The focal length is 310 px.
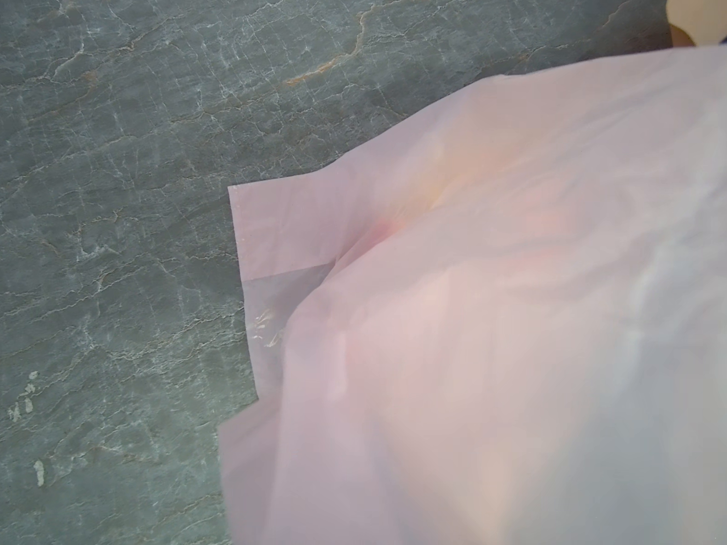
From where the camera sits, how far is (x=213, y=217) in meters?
0.27

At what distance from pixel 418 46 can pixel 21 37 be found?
0.39m

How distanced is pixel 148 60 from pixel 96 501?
0.36 m

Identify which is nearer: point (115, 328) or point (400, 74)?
point (115, 328)

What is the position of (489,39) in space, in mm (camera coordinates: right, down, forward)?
(125, -220, 321)

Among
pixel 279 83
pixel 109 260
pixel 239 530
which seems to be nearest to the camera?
pixel 239 530

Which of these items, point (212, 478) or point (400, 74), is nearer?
point (212, 478)

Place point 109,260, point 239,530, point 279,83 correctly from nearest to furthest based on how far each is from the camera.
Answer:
1. point 239,530
2. point 109,260
3. point 279,83

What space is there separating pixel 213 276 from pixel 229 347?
0.06 metres

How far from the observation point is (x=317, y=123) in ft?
0.95

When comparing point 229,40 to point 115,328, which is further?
point 229,40

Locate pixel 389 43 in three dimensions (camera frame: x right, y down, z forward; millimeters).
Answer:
(25, -214, 310)

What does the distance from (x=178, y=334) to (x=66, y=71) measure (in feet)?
0.87

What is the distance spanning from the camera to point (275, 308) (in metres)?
0.26

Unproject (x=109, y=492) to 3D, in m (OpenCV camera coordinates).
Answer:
(-0.194, 0.157, 0.225)

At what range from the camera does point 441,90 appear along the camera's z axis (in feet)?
1.00

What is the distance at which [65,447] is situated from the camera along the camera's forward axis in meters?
0.23

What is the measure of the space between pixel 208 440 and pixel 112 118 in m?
0.28

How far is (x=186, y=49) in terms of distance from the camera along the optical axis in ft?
0.95

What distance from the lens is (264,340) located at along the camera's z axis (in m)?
0.25

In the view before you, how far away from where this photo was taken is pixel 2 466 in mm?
220

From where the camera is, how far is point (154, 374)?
24.1 cm

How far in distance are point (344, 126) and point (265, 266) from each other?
14.4cm
